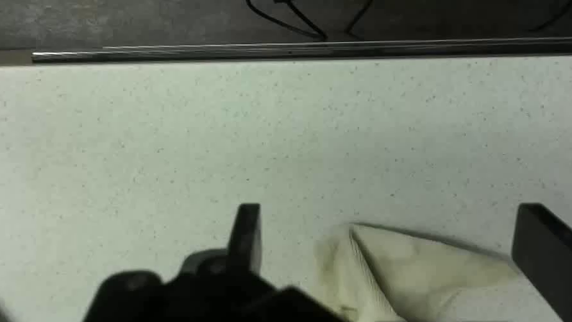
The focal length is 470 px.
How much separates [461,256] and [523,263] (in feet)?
0.81

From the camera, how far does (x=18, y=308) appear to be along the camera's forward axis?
47.2 cm

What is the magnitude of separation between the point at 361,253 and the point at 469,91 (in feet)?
0.52

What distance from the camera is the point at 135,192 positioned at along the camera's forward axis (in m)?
0.42

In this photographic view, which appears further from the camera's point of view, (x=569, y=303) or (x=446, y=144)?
(x=446, y=144)

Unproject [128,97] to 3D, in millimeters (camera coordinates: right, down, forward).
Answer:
(-132, -53, 397)

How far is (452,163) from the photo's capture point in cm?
37.8

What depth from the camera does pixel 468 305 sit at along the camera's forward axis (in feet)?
1.37

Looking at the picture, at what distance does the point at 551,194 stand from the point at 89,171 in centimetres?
39.2

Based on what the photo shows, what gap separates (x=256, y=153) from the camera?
1.306ft

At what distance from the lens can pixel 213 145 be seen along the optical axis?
40.0 cm

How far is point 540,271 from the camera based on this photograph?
143 mm

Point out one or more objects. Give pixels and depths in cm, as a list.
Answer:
- cloth (426, 267): 39.6 cm

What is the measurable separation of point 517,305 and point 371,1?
0.86 m

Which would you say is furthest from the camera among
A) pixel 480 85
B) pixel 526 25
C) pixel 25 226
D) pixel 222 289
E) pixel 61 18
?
pixel 61 18

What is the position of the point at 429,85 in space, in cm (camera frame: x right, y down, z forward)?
(11.1, -5.9, 36.3)

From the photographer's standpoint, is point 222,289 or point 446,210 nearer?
point 222,289

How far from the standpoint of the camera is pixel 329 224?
0.41 m
